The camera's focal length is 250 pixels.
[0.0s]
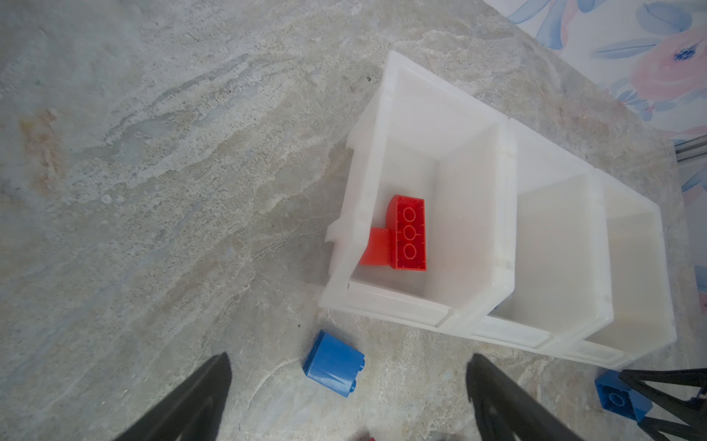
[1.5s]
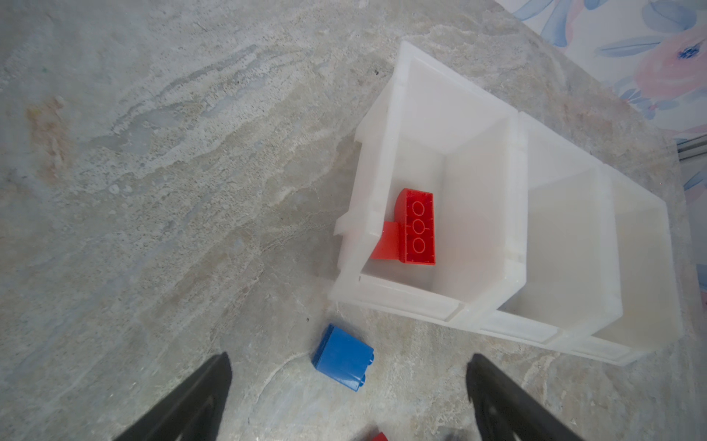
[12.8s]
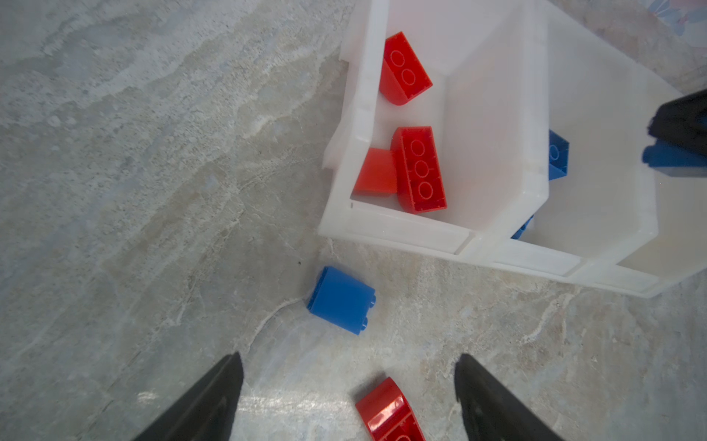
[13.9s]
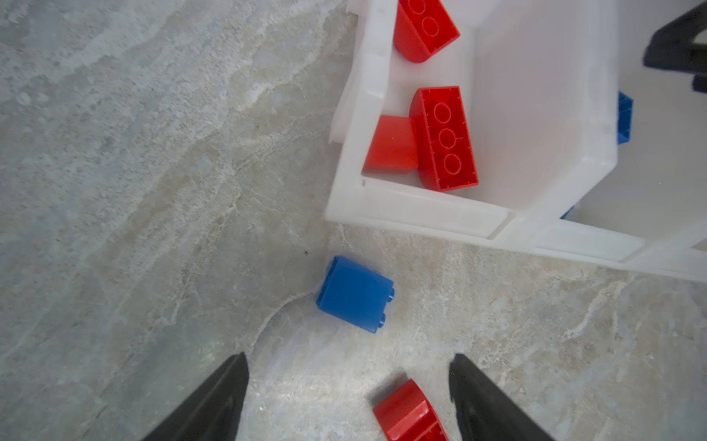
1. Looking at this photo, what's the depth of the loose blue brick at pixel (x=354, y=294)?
14.5 centimetres
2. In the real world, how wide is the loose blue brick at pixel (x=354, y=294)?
3.9 centimetres
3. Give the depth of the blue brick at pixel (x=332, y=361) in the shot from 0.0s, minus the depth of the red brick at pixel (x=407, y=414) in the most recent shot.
4.3 centimetres
